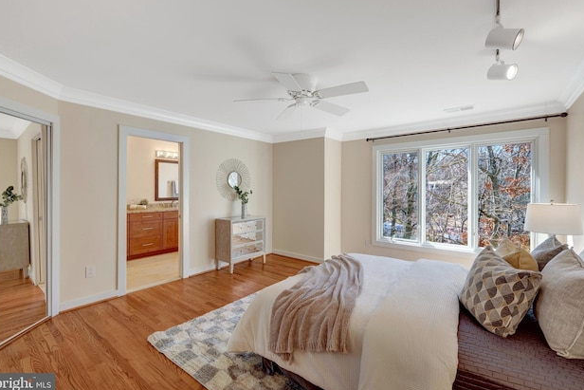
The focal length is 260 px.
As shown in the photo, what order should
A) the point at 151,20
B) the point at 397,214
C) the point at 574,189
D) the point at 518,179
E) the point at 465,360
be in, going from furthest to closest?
the point at 397,214
the point at 518,179
the point at 574,189
the point at 151,20
the point at 465,360

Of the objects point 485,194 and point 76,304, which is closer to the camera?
point 76,304

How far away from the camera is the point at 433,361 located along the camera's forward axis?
1.20 m

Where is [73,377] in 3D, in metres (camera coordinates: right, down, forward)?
(-1.56, 1.30, 1.89)

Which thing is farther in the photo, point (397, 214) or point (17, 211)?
point (397, 214)

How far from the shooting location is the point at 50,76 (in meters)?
2.52

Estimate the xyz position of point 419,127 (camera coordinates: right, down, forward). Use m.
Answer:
(2.08, -1.10, 4.24)

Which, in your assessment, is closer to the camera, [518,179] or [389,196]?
[518,179]

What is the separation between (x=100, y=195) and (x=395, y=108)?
3.85m

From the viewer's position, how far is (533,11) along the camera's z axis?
1.56 metres

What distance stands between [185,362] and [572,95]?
4.57 m

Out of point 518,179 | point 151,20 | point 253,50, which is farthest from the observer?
point 518,179

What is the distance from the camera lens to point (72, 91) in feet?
9.31

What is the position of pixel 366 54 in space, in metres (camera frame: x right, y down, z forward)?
(0.60, -1.12, 2.08)

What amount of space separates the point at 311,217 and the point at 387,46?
10.9ft

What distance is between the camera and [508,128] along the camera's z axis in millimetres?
3592

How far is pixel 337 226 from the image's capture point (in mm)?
5085

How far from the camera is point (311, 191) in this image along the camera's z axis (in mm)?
4861

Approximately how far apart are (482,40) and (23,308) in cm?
456

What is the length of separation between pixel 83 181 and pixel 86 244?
0.72m

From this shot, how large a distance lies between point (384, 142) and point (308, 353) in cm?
389

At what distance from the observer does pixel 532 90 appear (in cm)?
282

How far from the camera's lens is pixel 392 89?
279cm
